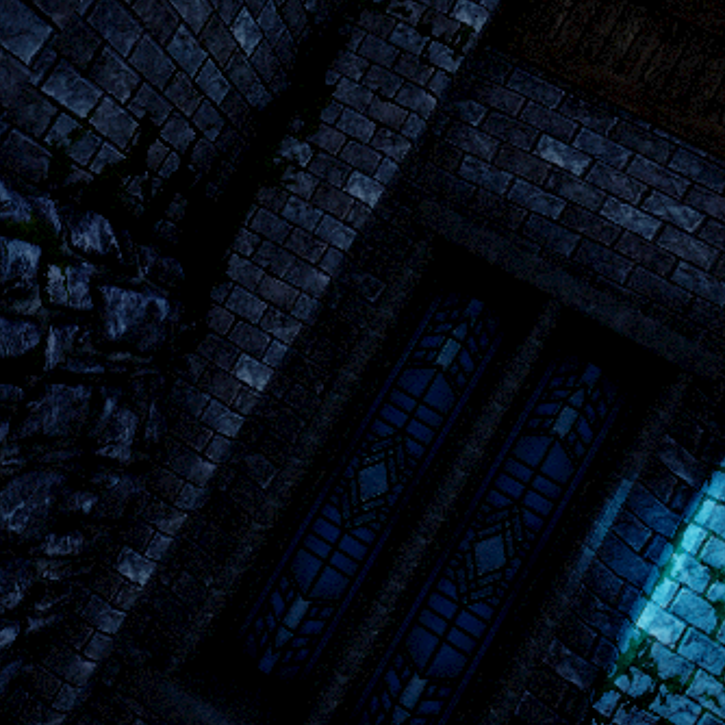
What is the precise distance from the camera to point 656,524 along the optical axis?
15.0ft

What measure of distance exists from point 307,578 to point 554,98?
399 cm

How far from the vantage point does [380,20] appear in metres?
4.87

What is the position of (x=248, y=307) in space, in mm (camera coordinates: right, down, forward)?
(-769, -408, 4898)

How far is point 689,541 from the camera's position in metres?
4.28

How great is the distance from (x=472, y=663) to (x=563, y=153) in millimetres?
3718

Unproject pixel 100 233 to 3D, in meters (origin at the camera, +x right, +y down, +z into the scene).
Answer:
(-1.48, -0.76, 4.09)

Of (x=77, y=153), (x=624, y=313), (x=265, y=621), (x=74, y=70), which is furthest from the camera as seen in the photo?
(x=265, y=621)

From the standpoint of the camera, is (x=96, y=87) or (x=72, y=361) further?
(x=72, y=361)

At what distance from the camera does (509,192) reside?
16.1 feet

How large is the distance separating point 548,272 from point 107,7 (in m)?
3.05

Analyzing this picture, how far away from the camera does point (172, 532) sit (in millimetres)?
4915

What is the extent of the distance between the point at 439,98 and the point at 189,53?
1.76 m

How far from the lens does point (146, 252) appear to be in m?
4.52

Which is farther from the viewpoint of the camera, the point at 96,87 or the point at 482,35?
the point at 482,35

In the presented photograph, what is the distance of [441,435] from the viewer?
5231mm

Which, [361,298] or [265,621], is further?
[265,621]

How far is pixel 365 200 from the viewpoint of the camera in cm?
480

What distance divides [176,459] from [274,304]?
1229mm

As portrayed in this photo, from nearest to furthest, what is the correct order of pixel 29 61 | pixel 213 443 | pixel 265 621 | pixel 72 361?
pixel 29 61, pixel 72 361, pixel 213 443, pixel 265 621

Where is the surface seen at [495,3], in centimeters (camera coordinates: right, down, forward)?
(98, -262, 476)

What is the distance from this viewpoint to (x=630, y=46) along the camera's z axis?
15.7ft

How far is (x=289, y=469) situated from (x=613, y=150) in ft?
10.6
